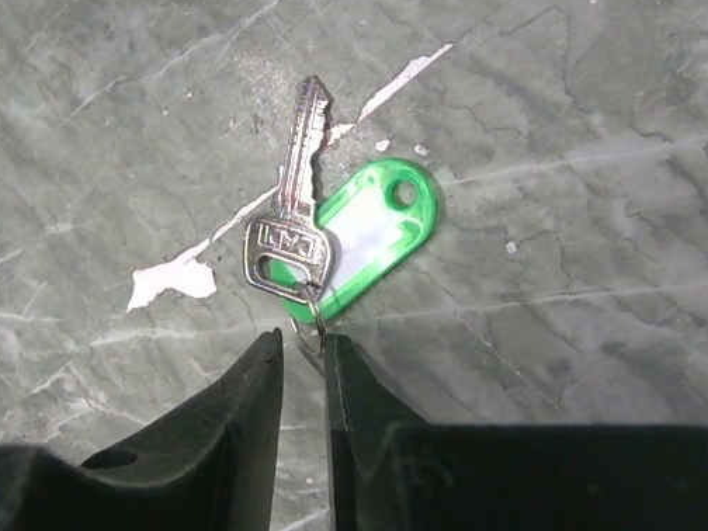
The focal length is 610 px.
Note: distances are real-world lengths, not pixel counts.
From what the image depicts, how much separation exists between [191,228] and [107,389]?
6.6 centimetres

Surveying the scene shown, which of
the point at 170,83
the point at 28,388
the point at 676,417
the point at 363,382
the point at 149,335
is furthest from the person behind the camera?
the point at 28,388

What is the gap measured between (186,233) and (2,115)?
0.071m

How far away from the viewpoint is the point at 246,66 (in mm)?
145

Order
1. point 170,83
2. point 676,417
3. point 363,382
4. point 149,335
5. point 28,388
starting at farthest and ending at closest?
1. point 28,388
2. point 149,335
3. point 170,83
4. point 676,417
5. point 363,382

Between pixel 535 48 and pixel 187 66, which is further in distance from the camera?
pixel 187 66

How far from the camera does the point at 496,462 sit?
3.3 cm

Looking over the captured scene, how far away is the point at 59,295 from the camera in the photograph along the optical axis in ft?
0.611

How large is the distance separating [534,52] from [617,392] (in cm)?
7.4

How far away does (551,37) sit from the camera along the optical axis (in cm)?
12.1

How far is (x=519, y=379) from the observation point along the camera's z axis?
141 mm

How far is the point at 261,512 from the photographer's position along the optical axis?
4.19 inches

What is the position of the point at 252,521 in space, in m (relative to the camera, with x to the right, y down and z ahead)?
(-0.016, 0.039, 0.092)

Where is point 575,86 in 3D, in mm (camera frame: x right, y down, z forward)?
(43, -35, 122)

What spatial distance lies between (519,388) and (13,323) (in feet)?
0.529

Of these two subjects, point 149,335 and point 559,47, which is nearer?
point 559,47

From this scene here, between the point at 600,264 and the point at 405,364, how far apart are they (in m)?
0.050

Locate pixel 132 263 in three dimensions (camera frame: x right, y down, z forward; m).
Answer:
(-0.064, -0.001, 0.172)

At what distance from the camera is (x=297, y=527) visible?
0.175 metres

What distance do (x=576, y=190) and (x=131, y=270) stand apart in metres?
0.120

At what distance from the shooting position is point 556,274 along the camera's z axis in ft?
0.434

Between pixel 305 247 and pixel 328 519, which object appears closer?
pixel 305 247

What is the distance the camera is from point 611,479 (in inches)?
1.29
